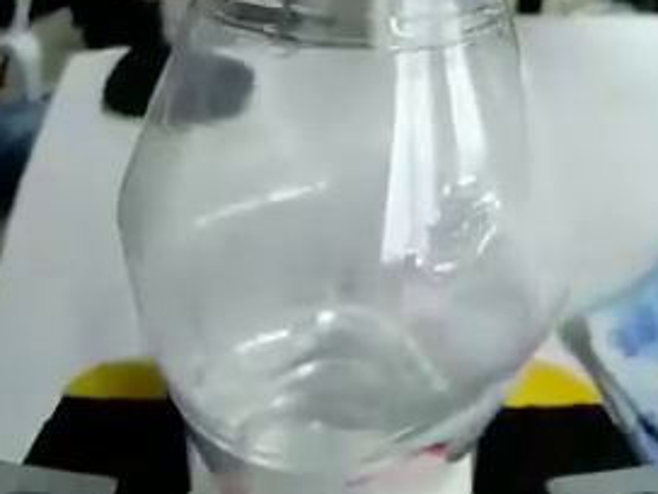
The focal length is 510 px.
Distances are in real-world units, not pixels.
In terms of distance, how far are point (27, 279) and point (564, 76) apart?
38.6cm

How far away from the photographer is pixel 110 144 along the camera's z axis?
27.8cm

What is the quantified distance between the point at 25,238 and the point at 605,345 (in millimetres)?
261

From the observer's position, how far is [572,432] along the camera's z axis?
0.257 feet

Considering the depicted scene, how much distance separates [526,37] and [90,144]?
0.37 metres

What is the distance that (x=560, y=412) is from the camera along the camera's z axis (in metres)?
0.09

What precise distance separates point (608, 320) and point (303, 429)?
16.4 cm

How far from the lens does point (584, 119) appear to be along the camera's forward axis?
1.020ft

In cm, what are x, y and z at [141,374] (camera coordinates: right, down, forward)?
(-3.7, 2.7, 9.6)

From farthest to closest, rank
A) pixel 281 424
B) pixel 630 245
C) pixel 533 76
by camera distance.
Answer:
pixel 533 76
pixel 630 245
pixel 281 424

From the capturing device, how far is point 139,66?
0.30 m

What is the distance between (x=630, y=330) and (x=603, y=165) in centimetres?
13.1

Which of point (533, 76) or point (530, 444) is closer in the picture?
point (530, 444)

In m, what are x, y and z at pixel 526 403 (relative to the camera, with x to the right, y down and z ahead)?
(0.036, 0.031, 0.090)

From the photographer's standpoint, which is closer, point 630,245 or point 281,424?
point 281,424

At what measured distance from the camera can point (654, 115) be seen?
12.58 inches

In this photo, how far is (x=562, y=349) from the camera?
189 mm

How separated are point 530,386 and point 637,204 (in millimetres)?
209

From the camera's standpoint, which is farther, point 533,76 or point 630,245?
point 533,76

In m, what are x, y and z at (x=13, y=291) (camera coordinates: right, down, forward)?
(-0.138, 0.027, 0.198)

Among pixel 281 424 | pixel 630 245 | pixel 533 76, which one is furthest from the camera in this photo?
pixel 533 76

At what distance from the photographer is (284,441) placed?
2.64 inches

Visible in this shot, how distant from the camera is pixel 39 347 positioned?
0.18m
